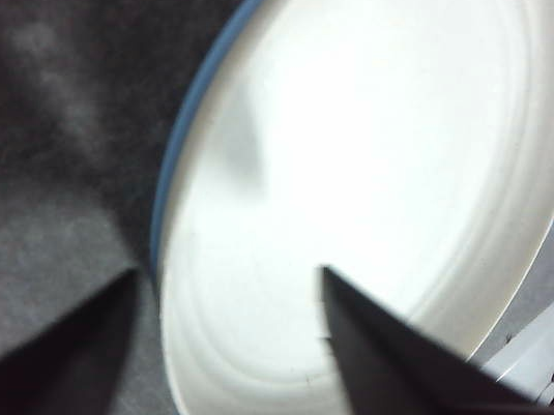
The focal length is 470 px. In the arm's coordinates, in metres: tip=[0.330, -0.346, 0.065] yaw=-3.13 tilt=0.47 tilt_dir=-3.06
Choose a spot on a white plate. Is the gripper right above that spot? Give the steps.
White plate: pixel (366, 136)
Where the gripper would land: (197, 240)
Error right in the image ≈ 0.066 m
Error up in the image ≈ 0.024 m
Image right, in the arm's axes = (cos(yaw), sin(yaw)) = (cos(-3.13), sin(-3.13)) = (-1.000, -0.012)
Image up, in the arm's axes = (-sin(yaw), cos(yaw)) = (0.012, -1.000)
Move = error right * image right + error up * image up = 0.066 * (-1.000, -0.012) + 0.024 * (0.012, -1.000) = (-0.066, -0.025) m
New position = tip + move = (0.330, -0.346) + (-0.066, -0.025) = (0.264, -0.371) m
Length of the move = sqrt((-0.066)^2 + (-0.025)^2) = 0.071 m
Lined up (within 0.02 m)? 0.071 >= 0.02, so no
